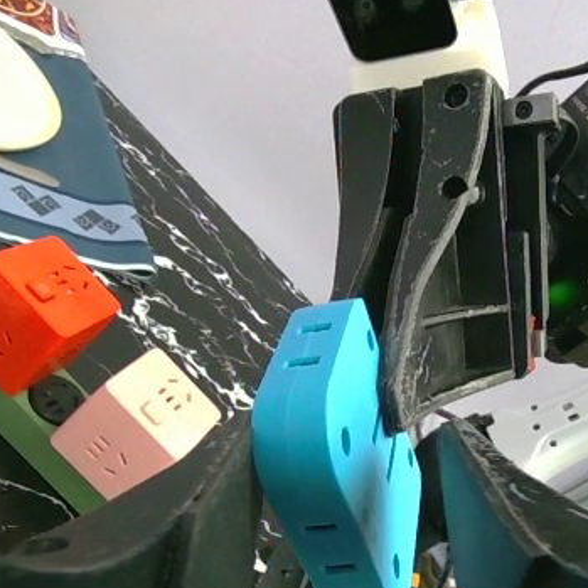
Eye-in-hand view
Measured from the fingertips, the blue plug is 25 mm away.
